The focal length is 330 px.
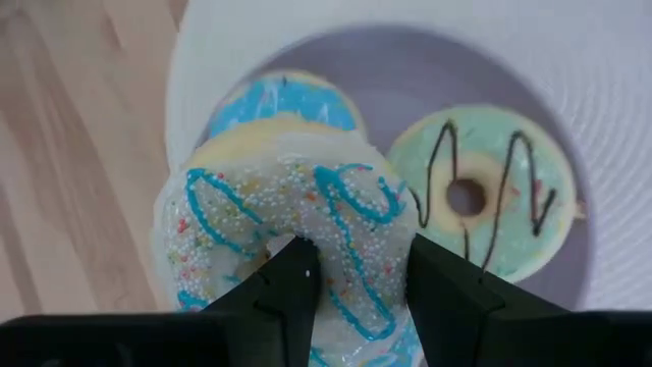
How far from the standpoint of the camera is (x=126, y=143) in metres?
0.22

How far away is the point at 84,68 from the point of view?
0.772 ft

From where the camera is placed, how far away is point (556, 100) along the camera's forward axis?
0.544ft

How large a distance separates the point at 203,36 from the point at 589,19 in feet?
0.71

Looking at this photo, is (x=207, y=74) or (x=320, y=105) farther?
(x=207, y=74)

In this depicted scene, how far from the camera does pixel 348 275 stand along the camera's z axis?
0.09m

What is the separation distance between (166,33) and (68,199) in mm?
136

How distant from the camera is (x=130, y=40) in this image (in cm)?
22.7

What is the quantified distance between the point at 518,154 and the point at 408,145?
0.04m

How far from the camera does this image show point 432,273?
0.261 feet

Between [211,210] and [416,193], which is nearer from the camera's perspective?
[211,210]

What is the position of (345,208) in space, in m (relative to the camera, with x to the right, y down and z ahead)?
(0.005, 0.006, 0.086)

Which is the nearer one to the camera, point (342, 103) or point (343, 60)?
point (342, 103)

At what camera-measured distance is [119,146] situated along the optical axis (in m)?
0.23

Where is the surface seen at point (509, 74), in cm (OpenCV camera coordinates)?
(8.3, -5.1, 15.0)

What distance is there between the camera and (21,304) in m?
0.24

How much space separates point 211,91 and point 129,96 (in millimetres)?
64
